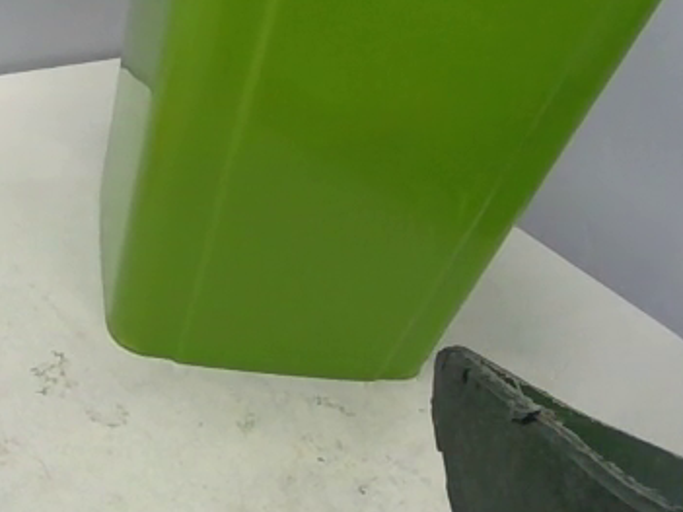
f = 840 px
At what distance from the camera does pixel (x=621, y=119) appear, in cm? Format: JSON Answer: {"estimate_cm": 84.5}
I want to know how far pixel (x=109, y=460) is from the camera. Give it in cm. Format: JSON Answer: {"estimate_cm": 47.1}
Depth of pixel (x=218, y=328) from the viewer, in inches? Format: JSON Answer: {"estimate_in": 21.2}
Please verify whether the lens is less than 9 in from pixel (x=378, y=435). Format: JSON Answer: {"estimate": false}
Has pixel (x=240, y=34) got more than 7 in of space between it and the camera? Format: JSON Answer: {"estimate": true}
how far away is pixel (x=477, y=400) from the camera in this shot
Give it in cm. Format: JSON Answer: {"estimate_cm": 12.8}
